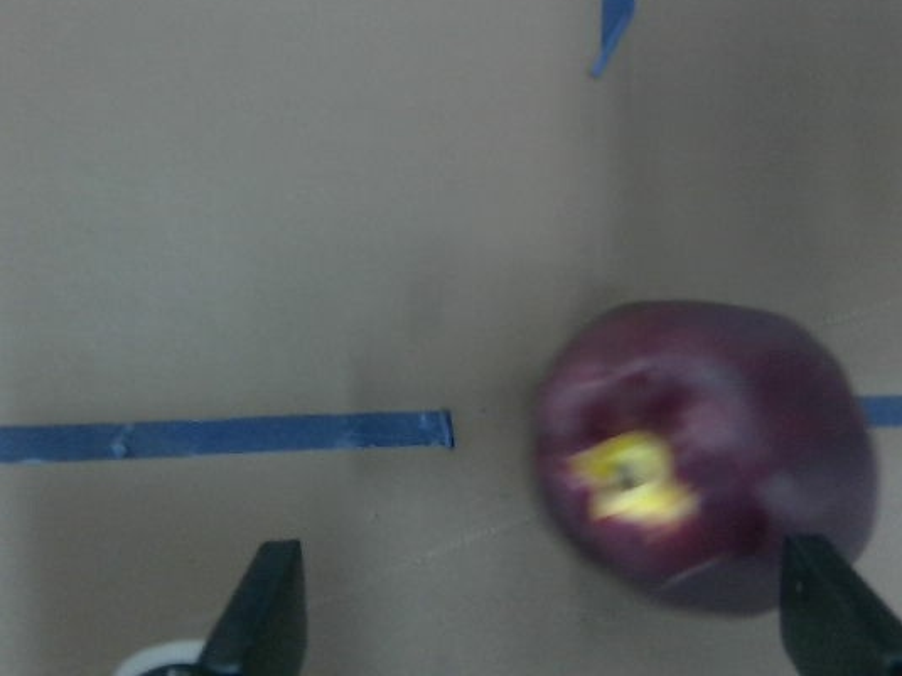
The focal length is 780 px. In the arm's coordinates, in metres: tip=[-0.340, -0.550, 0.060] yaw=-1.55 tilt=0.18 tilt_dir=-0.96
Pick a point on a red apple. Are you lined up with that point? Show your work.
Red apple: at (646, 489)
Where the gripper would land: (487, 471)
Error right in the picture ≈ 0.034 m
Error up in the picture ≈ 0.003 m
Picture right, in the arm's axes = (cos(yaw), sin(yaw)) = (cos(-1.55), sin(-1.55)) = (0.021, -1.000)
Picture up, in the arm's axes = (-sin(yaw), cos(yaw)) = (1.000, 0.021)
Move = error right × picture right + error up × picture up = 0.034 × (0.021, -1.000) + 0.003 × (1.000, 0.021) = (0.004, -0.034) m
Goal = tip + move = (-0.340, -0.550) + (0.004, -0.034) = (-0.336, -0.584) m
Length of the move = √(0.004² + (-0.034)²) = 0.034 m
Lined up (within 0.02 m)? 0.034 ≥ 0.02, so no
